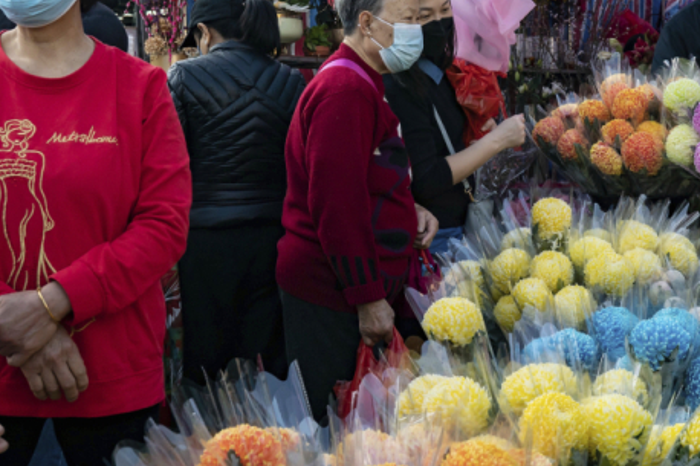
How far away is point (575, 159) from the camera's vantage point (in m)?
2.57

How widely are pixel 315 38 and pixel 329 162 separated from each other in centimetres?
281

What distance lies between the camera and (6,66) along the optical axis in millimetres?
1556

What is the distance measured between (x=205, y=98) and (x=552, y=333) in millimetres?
1916

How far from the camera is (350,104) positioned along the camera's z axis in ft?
7.12

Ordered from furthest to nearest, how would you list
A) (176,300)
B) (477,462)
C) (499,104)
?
(176,300) → (499,104) → (477,462)

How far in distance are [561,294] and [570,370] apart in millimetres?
408

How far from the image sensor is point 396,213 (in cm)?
228

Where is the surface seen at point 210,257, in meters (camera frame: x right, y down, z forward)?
(-0.46, 0.08, 3.01)

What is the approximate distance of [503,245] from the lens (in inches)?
73.9

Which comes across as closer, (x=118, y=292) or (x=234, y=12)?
(x=118, y=292)

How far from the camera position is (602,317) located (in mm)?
1379

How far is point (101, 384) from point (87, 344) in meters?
0.07

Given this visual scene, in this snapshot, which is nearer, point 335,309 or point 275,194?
point 335,309

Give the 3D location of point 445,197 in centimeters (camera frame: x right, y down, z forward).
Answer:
(27, -10, 257)

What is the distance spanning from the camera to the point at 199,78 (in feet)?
9.77

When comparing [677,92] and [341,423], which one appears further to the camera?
[677,92]

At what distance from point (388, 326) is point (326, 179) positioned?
39cm

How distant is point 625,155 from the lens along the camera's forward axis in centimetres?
243

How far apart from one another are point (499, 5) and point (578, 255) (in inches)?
75.0

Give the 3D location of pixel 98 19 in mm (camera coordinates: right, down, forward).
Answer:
(-595, -506, 2155)

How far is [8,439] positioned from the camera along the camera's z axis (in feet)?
5.02

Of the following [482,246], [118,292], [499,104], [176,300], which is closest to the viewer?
[118,292]
